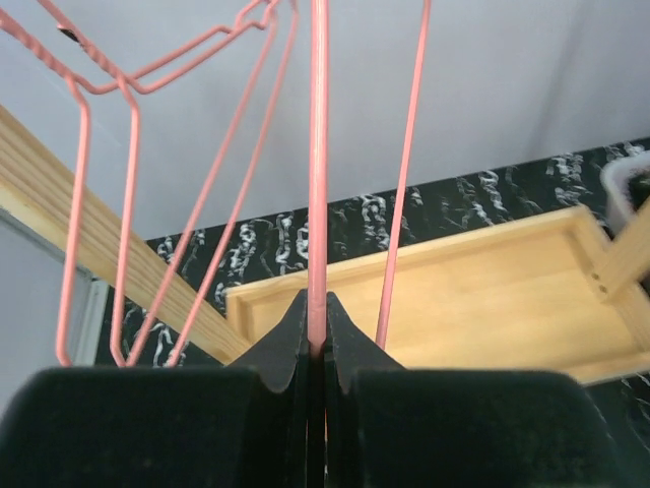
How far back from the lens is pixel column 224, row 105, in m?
0.53 m.

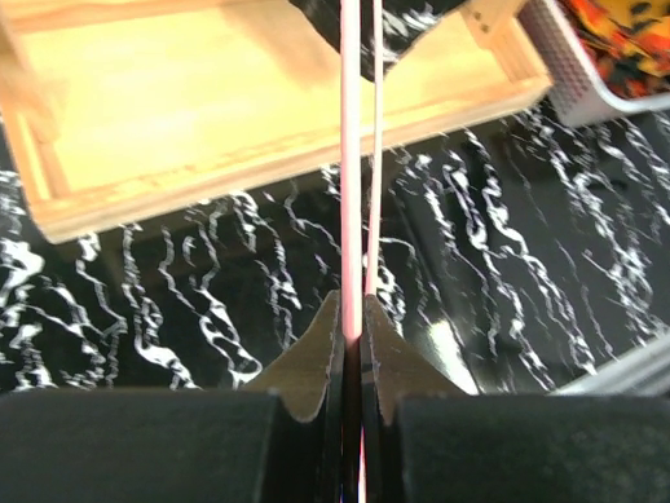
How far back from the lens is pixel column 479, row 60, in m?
0.64 m.

